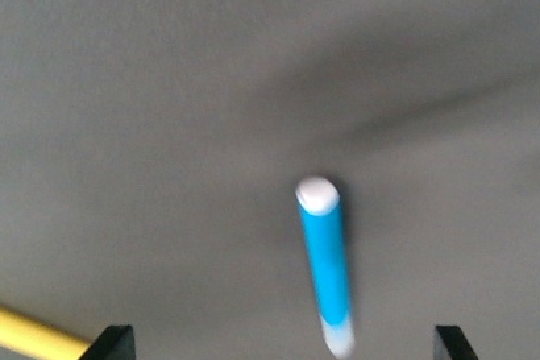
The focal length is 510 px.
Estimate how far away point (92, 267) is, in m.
0.249
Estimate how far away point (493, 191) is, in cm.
20.4
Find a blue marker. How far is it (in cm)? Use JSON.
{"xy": [318, 195], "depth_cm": 19.4}
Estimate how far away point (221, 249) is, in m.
0.236
